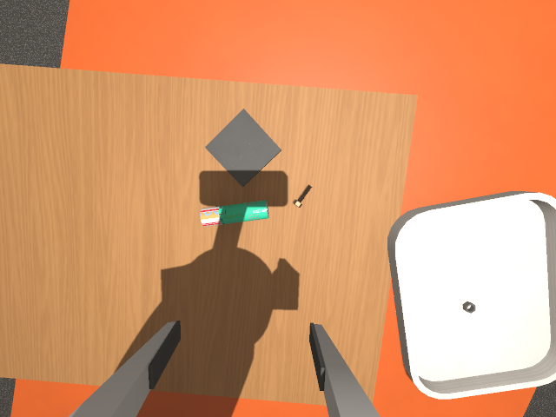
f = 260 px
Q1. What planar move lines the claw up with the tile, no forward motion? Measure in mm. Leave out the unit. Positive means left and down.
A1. [16, -88]

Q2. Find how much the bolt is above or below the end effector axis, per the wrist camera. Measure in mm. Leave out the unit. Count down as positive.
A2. -40

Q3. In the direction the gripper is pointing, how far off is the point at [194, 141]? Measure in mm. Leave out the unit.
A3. 166

